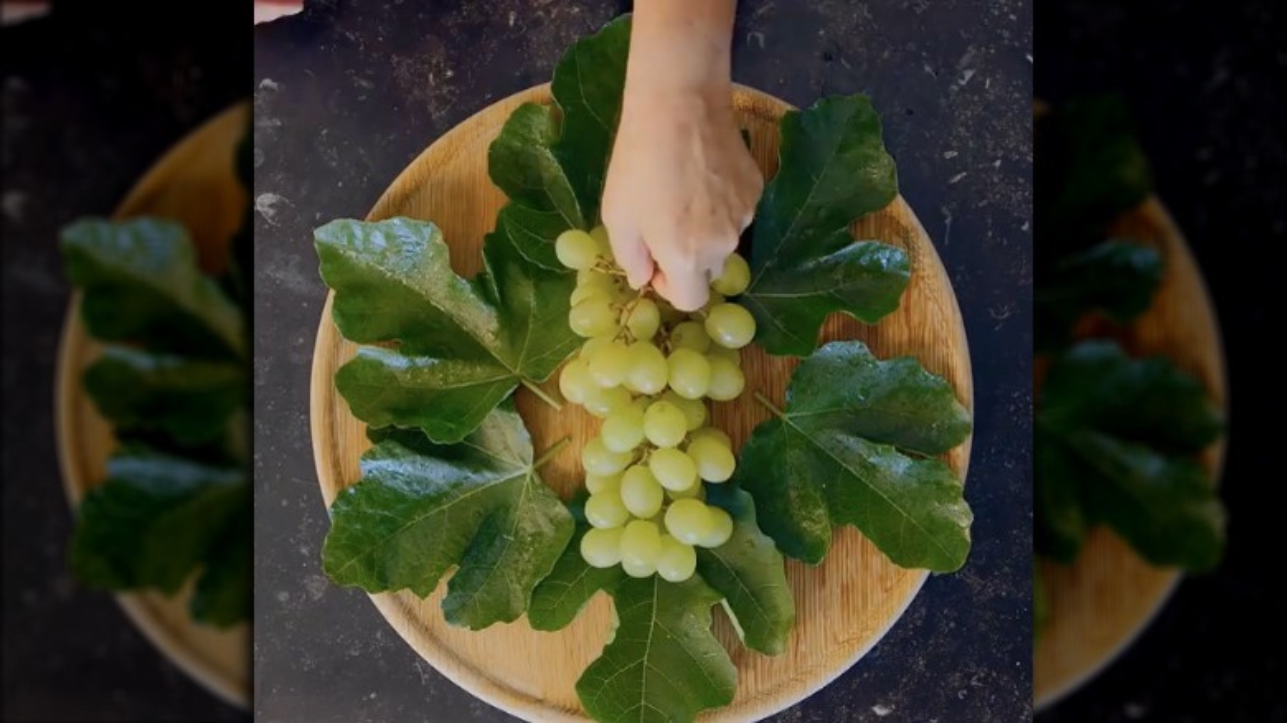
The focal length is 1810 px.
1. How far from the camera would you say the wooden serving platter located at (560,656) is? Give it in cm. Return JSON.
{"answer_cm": 96.8}
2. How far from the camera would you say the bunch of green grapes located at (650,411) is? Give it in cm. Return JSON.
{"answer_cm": 90.3}
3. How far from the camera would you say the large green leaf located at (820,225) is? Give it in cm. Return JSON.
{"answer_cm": 94.0}
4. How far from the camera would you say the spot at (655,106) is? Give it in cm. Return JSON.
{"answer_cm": 82.7}
